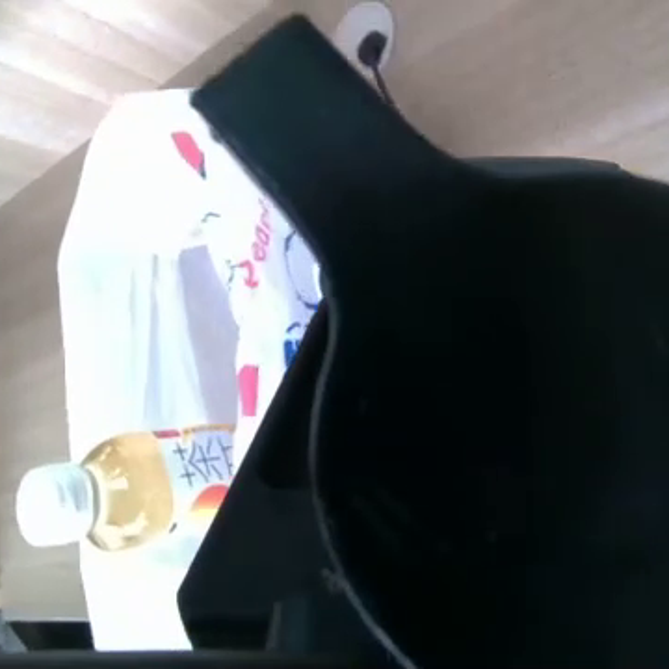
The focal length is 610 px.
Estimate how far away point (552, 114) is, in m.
0.348
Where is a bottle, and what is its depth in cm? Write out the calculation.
Pixel: (144, 485)
Edges: (120, 436), (131, 547)
Apparent span = sqrt((131 - 120)**2 + (547 - 436)**2) = 112 px
Real span ~ 5.8 cm
Depth = focal length * real span / apparent span = 610 * 5.8 / 112 = 31.6 cm
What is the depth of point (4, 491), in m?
0.659
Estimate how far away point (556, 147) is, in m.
0.345
